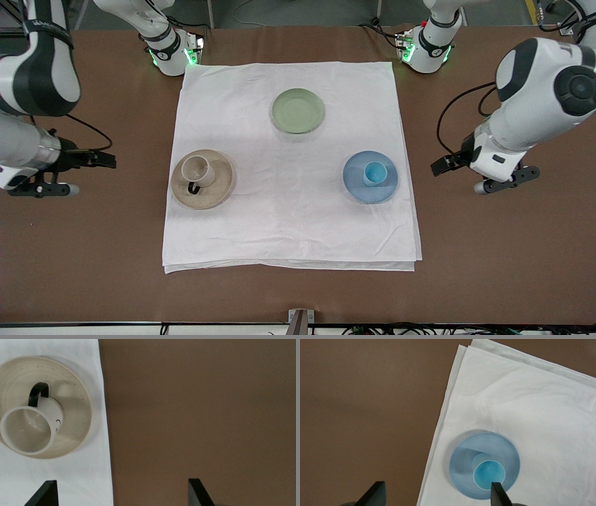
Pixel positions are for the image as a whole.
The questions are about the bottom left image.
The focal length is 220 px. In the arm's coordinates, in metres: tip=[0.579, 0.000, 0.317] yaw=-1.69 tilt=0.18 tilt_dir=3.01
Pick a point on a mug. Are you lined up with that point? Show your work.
Mug: at (24, 430)
Going straight down, the gripper lands at: (131, 386)
Offset right in the image: about -0.231 m
Offset up in the image: about -0.090 m
Image right, in the arm's axes = (cos(yaw), sin(yaw)) = (cos(-1.69), sin(-1.69)) = (-0.119, -0.993)
Image up, in the arm's axes = (-sin(yaw), cos(yaw)) = (0.993, -0.119)
Move = offset right * image right + offset up * image up = -0.231 * (-0.119, -0.993) + (-0.090) * (0.993, -0.119) = (-0.062, 0.240) m
Goal = tip + move = (0.579, 0.000) + (-0.062, 0.240) = (0.517, 0.240) m
Distance to move = sqrt((-0.062)^2 + 0.240^2) = 0.248 m
Lined up (within 0.02 m)? 0.248 >= 0.02, so no
